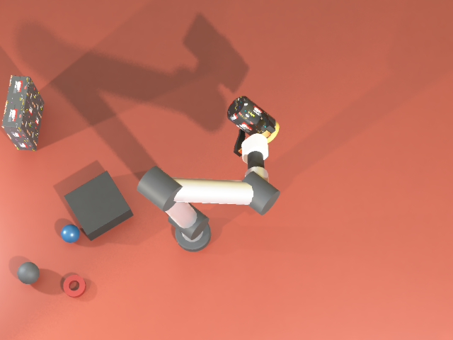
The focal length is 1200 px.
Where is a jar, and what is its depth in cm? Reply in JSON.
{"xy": [250, 117], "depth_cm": 335.9}
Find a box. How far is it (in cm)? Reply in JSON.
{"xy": [98, 205], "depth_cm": 362.3}
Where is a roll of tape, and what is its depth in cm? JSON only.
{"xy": [70, 281], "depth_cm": 360.3}
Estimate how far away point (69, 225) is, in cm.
362.8
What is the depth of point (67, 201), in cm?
363.4
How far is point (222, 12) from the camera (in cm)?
387.9
